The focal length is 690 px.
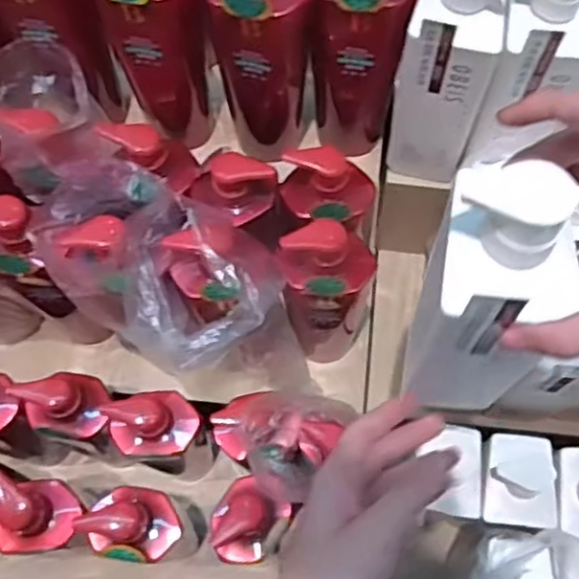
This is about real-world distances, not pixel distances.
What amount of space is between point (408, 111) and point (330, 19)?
0.369 feet

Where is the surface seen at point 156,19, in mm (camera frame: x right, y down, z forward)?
(-104, -212, 543)

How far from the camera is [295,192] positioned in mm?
626

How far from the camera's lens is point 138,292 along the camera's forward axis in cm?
54.5

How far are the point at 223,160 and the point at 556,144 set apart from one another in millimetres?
323

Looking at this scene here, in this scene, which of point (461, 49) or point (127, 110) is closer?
point (461, 49)

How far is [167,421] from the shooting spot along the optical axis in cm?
65.8

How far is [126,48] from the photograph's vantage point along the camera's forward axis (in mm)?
579

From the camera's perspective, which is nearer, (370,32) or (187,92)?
(370,32)

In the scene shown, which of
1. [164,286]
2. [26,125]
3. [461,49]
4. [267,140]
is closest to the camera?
[461,49]

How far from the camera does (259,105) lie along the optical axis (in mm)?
635

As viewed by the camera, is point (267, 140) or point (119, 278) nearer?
point (119, 278)

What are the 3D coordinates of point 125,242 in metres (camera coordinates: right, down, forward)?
(-0.125, -0.036, 0.537)

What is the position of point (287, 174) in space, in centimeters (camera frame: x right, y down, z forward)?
(-0.1, -10.7, 64.3)

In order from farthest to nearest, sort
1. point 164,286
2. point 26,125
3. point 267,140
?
point 267,140 → point 26,125 → point 164,286

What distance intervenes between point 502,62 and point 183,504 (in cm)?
60.7

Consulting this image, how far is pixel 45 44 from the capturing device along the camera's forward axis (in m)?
0.61

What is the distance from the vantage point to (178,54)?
600mm

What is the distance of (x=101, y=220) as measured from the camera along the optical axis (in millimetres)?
584

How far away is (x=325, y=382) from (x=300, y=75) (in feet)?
1.06

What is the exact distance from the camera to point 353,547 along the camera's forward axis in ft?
1.23

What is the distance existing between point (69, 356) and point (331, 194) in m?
0.35

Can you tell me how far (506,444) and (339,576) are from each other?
1.113 ft
